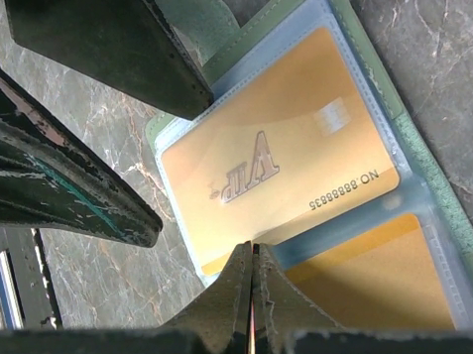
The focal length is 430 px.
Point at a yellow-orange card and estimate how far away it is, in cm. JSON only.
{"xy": [282, 162], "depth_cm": 14.2}
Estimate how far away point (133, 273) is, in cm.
21.2
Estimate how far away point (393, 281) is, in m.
0.121
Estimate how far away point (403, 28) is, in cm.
12.5
